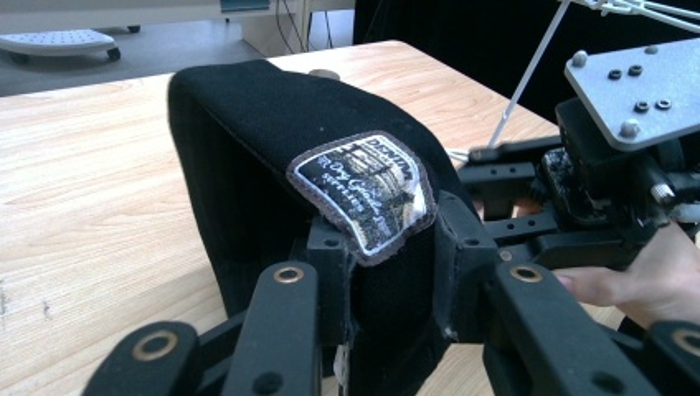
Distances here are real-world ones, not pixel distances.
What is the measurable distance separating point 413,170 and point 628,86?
12.0 centimetres

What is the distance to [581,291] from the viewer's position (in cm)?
17.3

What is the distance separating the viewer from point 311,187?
0.287 ft

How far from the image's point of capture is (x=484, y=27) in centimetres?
115.6

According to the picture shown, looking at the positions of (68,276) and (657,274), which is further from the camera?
(68,276)

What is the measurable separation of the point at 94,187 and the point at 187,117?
0.224 meters

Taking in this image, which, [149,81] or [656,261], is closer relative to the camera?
[656,261]

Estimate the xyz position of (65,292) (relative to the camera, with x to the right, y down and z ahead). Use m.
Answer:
(-0.195, 0.065, 0.243)

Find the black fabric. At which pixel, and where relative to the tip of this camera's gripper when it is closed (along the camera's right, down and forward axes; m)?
(273, 106), offset (-0.035, -0.038, 0.005)

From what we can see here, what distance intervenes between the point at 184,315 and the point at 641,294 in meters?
0.266

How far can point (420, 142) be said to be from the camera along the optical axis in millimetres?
120

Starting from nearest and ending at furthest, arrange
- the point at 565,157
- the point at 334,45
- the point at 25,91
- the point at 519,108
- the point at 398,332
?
1. the point at 398,332
2. the point at 565,157
3. the point at 519,108
4. the point at 25,91
5. the point at 334,45

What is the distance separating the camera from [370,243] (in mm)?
82

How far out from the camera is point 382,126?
4.67 inches

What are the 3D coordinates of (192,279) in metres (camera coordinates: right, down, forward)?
(-0.117, 0.061, 0.265)

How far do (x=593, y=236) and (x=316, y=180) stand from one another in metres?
0.145

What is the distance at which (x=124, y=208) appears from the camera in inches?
11.99

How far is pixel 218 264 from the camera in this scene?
240 mm
